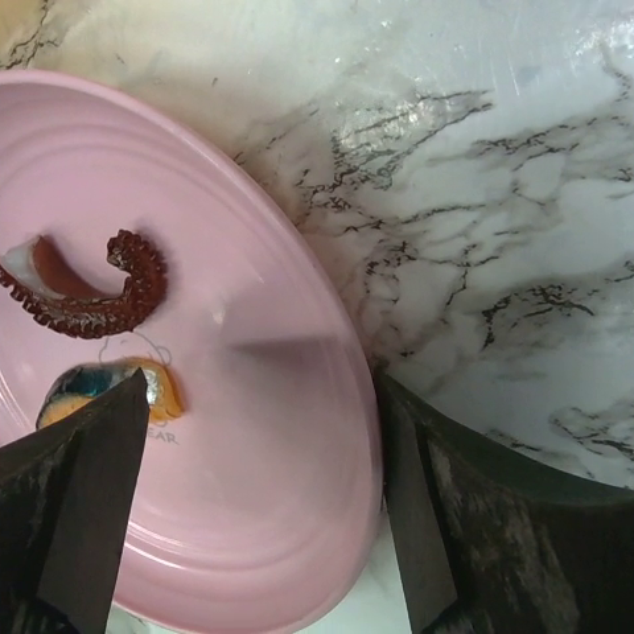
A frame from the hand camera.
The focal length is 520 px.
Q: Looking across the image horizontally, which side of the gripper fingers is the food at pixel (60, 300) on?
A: left
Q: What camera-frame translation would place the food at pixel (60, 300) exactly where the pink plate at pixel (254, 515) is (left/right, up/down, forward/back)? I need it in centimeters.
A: right: 7; down: 8; forward: 1
